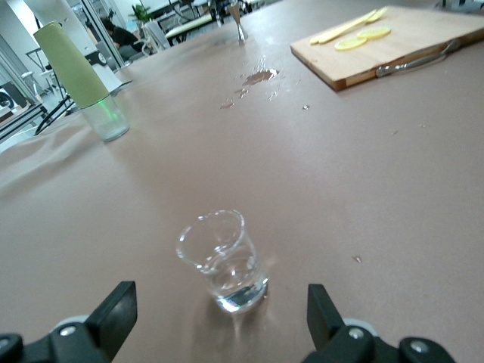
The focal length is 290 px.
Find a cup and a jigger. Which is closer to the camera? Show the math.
Cup: at (232, 270), depth ≈ 21.6 cm
Jigger: at (244, 37), depth ≈ 106.0 cm
Compare the depths: 21.6 < 106.0
Closer to the camera: cup
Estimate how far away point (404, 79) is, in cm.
39.7
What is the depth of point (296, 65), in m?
0.61
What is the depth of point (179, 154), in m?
0.46
